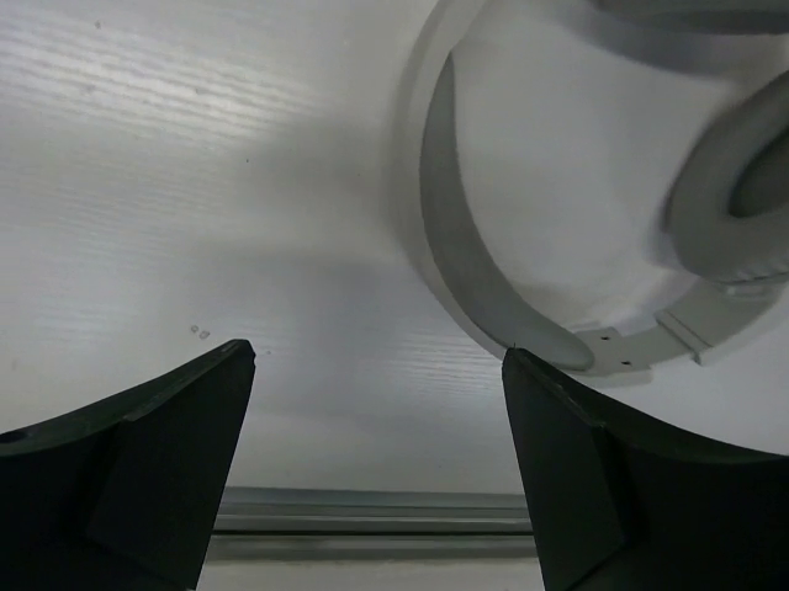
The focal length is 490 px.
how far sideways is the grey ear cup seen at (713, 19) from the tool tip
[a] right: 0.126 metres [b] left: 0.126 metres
a

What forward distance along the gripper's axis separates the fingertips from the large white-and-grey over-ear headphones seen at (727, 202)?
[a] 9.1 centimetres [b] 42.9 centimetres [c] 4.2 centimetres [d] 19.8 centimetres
a

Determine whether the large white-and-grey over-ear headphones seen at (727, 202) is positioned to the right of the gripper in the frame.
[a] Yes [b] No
a

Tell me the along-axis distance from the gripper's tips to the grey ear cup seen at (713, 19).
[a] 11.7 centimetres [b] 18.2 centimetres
a

